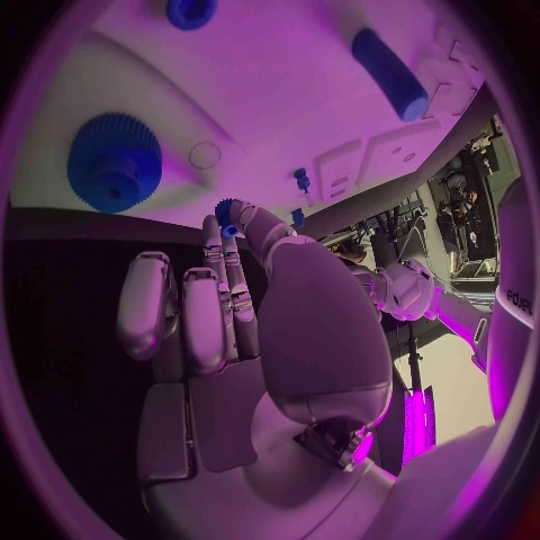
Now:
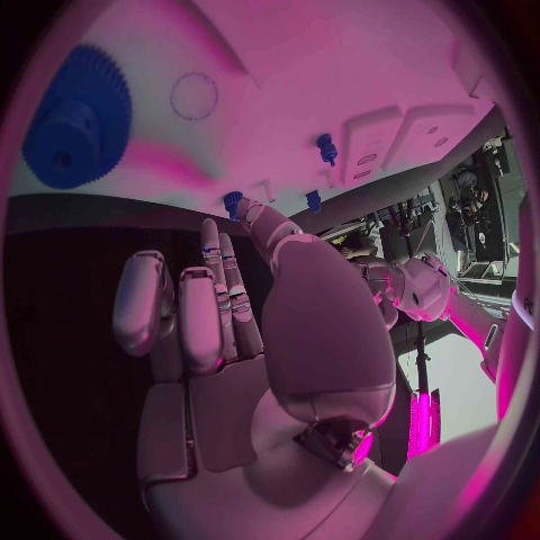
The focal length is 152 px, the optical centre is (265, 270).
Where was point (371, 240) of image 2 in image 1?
[362, 247]
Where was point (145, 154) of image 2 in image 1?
[167, 189]
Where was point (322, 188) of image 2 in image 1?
[304, 207]
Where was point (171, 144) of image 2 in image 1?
[187, 183]
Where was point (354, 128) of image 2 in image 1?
[323, 162]
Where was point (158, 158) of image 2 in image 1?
[176, 192]
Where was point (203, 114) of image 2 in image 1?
[210, 165]
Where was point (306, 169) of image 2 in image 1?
[288, 193]
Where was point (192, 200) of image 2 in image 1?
[198, 221]
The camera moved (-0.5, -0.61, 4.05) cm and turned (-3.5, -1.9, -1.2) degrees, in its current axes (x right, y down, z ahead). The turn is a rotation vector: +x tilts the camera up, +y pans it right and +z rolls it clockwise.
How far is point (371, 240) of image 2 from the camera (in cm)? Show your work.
Match in image 1: (362, 247)
Lens distortion: too large to triangulate
Estimated depth ≈ 139.1 cm
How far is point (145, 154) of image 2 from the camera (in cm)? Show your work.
Match in image 1: (167, 189)
Lens distortion: too large to triangulate
Estimated depth ≈ 6.6 cm
